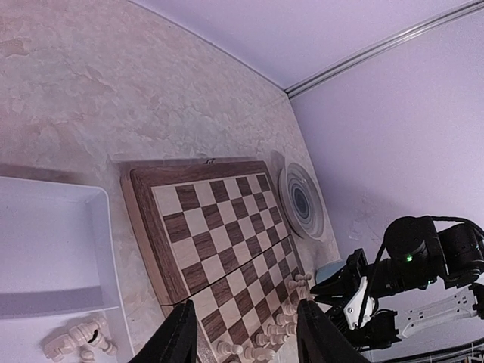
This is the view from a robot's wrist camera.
* **measured fingertip distance to the white tray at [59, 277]:** 18.1cm.
